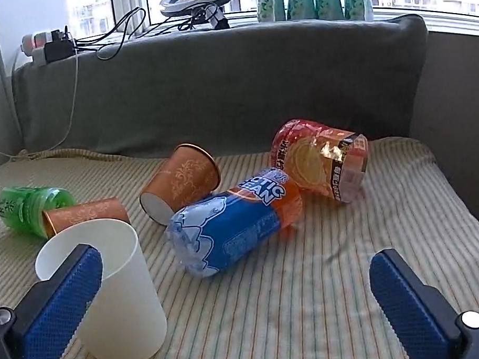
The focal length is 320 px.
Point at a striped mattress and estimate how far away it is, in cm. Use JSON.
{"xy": [311, 330], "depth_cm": 21.4}
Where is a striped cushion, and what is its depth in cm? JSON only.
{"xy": [311, 298], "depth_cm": 24.1}
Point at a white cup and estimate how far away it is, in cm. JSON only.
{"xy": [119, 293], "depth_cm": 17.2}
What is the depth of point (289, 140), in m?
0.36
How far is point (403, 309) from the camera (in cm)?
7.6
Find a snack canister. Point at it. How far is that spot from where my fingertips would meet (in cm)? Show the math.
Where the fingertips would meet: at (236, 247), depth ~ 12.9 cm
Snack canister: at (319, 154), depth ~ 33.7 cm
Ahead = object depth - fingertip depth = 33.7 - 12.9 = 20.8 cm
Right of the fingertips ~ 8.9 cm
Down from the fingertips ~ -4.0 cm
Distance = sqrt(ahead**2 + right**2 + down**2) = sqrt(20.8**2 + 8.9**2 + (-4.0)**2) = 23.0 cm
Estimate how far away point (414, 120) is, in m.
0.49
